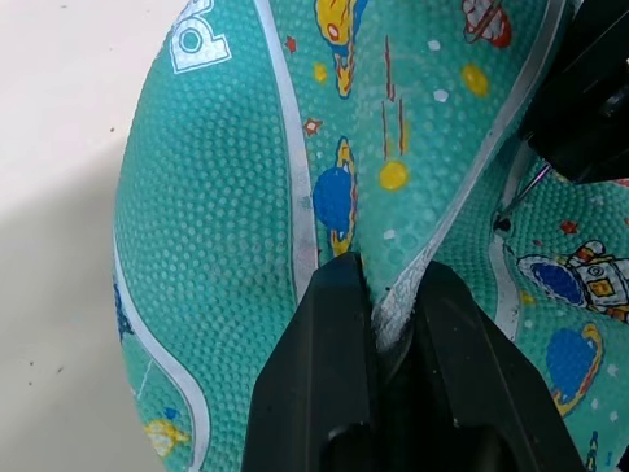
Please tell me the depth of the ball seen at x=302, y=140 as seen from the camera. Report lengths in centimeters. Around 10.8 centimeters
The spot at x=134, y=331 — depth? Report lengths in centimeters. Around 12.3 centimeters
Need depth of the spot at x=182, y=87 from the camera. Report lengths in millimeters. Around 122 millimeters
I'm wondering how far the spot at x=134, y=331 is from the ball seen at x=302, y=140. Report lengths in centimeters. Around 6.0 centimeters
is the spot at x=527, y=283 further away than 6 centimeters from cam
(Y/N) Y
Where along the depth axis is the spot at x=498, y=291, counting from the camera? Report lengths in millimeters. Around 106 millimeters
